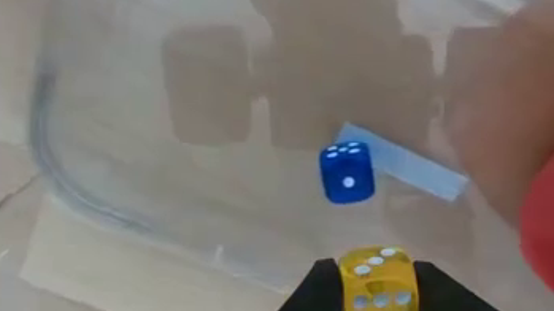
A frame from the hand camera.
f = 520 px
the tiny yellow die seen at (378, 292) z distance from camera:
3.5 inches
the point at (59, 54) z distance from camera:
6.0 inches
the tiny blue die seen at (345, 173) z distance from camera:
5.8 inches
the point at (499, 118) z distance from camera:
5.7 inches
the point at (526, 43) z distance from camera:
5.5 inches
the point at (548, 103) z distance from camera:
5.6 inches
